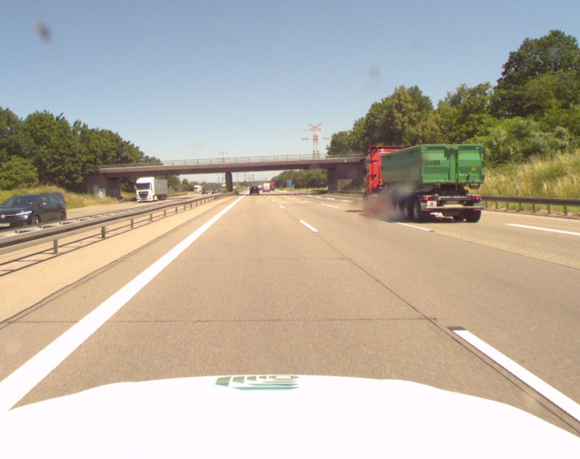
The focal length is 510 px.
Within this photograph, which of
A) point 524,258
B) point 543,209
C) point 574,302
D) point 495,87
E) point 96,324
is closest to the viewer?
point 96,324

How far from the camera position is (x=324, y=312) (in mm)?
6316

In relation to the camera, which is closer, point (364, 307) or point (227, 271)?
point (364, 307)

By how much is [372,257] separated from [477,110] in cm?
7089

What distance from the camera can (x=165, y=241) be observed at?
577 inches

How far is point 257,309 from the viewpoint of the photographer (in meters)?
6.45

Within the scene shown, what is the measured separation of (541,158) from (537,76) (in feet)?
131

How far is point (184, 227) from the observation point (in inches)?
766

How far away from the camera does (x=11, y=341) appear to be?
5.08m

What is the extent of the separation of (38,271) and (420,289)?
6.89 metres

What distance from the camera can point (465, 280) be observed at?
837cm

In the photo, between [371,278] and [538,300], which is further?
[371,278]

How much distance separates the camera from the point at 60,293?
7476mm

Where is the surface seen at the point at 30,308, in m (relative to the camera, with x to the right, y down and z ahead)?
(-3.39, 1.01, 6.50)

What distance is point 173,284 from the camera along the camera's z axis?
26.5ft

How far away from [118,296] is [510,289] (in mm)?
5569

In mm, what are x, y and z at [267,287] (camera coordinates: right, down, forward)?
(-370, 841, 7762)

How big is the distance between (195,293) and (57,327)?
2.15 meters

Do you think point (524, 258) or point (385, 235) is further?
point (385, 235)

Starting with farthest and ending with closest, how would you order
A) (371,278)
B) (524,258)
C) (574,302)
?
(524,258)
(371,278)
(574,302)

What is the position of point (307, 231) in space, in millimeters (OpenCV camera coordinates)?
(508, 29, 17484)

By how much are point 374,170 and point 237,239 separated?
1524cm

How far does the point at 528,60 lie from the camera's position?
7190 centimetres
